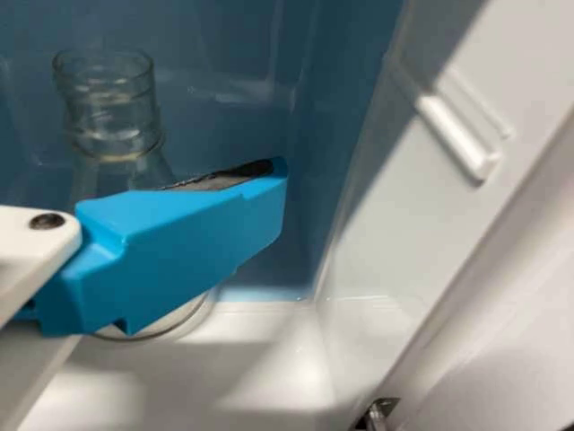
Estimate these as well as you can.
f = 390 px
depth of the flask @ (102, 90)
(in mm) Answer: 140 mm
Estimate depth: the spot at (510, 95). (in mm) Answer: 87 mm
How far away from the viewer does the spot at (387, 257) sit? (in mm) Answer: 145 mm
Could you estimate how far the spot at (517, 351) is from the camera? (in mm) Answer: 105 mm
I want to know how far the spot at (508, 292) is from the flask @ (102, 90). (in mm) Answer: 144 mm
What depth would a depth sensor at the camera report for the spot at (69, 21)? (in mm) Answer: 236 mm
